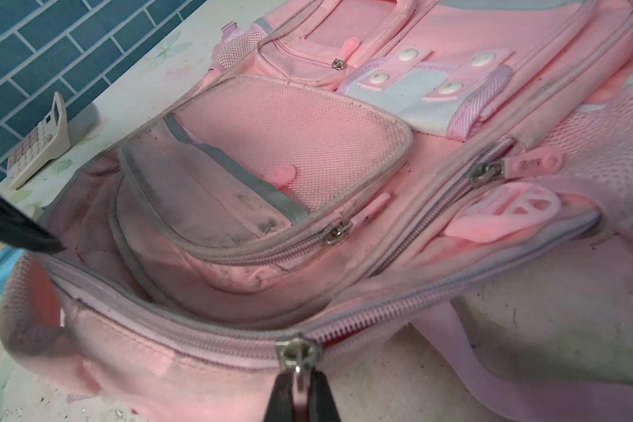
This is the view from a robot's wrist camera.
**Is the bag at pixel (385, 150) inside 7.3 inches of the manipulator's finger tips? Yes or no?**
yes

**Quick one: fingertip distance to the pink strap at pixel (616, 406)? (Unit: inches)**
approx. 6.1 inches

